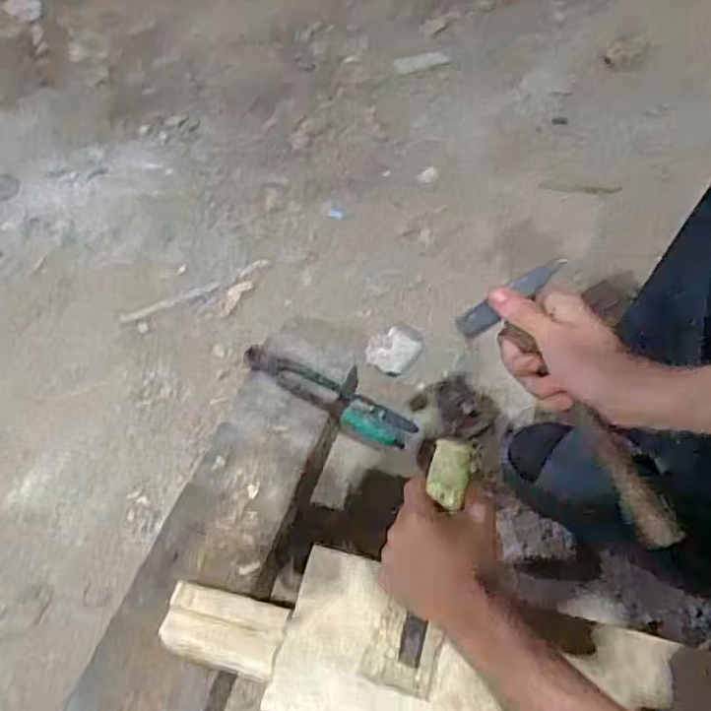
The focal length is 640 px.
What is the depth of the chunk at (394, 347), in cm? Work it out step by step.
Opposite edges: (409, 326), (379, 371)
Real span ≈ 7.2 cm
Span in pixels = √((409 - 379)² + (371 - 326)²) = 54 px
Depth = focal length · real span / span in pixels = 640 · 7.2 / 54 = 85.3 cm
